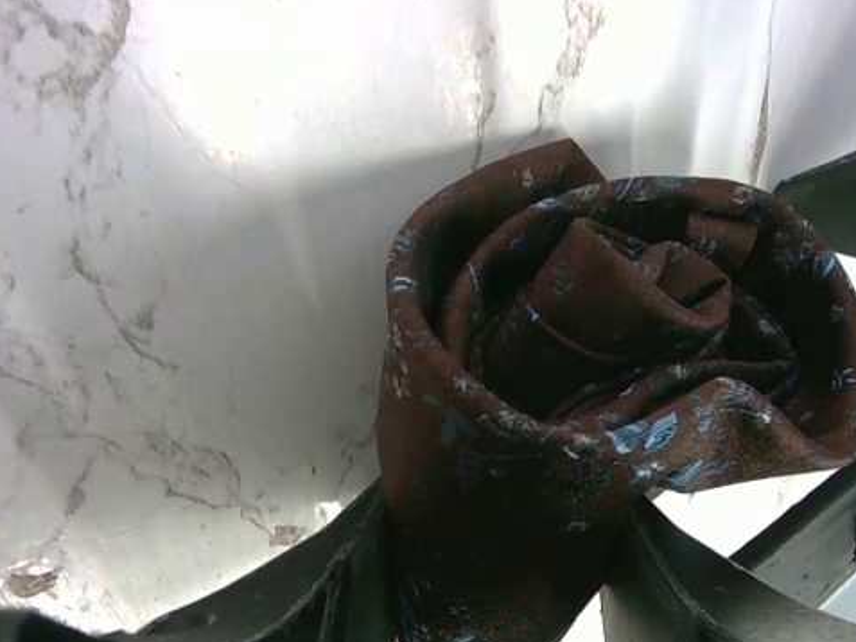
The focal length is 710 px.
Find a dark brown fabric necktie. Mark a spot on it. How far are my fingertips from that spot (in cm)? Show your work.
Where the fingertips would meet: at (501, 486), depth ≈ 14.9 cm
Dark brown fabric necktie: at (603, 341), depth ≈ 10.3 cm
Forward = object depth − fingertip depth = 10.3 − 14.9 = -4.6 cm
Right of the fingertips ≈ 1.5 cm
Down from the fingertips ≈ -2.7 cm
Straight-line distance = √(forward² + right² + down²) = √((-4.6)² + 1.5² + (-2.7)²) = 5.5 cm
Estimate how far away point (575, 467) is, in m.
0.086
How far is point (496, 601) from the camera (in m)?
0.109
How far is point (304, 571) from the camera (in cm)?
9.1
